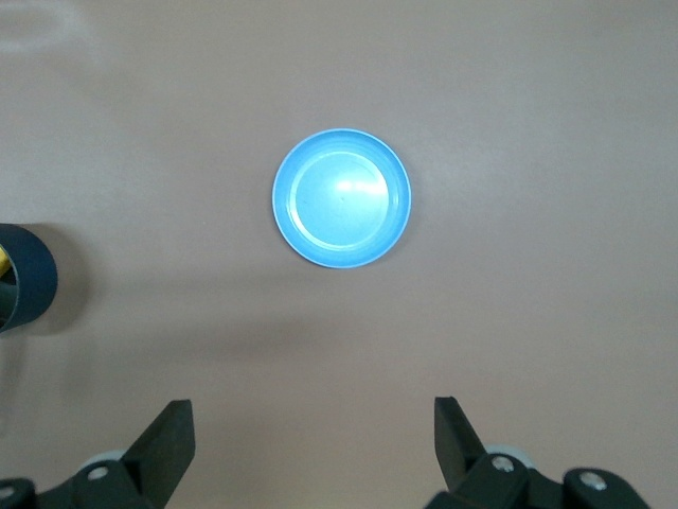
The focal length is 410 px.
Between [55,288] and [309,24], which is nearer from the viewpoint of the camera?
[309,24]

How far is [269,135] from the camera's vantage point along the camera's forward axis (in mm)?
598

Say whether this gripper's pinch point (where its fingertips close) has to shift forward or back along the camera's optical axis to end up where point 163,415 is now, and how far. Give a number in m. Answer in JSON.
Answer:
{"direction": "back", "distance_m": 0.029}

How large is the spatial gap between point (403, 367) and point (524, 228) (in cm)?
27.6

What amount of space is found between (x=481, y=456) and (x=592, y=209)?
23.59 inches

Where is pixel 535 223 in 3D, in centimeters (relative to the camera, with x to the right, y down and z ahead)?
(28.5, -4.9, 60.1)

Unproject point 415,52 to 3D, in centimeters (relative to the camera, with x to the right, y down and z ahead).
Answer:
(10.6, -29.0, 58.1)

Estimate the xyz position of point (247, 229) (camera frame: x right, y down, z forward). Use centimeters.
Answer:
(-14.1, -4.0, 61.3)

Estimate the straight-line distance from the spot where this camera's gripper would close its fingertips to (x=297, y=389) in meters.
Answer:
0.49

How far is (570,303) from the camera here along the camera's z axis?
2.003 feet

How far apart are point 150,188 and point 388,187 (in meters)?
0.35

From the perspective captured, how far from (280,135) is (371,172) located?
14.4cm

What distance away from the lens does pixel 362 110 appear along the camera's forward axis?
0.59 metres

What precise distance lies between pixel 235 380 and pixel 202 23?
0.53 meters

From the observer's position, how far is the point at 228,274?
24.41 inches

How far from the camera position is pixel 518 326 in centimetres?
61.6

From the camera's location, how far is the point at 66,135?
0.60 meters

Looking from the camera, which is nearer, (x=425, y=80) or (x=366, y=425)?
(x=425, y=80)

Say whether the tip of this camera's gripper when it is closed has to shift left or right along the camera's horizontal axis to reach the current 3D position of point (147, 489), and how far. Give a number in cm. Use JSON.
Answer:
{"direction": "left", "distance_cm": 4.4}

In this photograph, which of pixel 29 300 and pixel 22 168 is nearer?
pixel 29 300

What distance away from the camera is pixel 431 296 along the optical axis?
0.61 m

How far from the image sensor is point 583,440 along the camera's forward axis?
63.1 cm

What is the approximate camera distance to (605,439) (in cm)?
63.0

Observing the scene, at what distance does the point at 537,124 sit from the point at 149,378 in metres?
0.70

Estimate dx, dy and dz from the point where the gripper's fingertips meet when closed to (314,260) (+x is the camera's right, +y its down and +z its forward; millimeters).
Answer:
(-29, -54, 432)
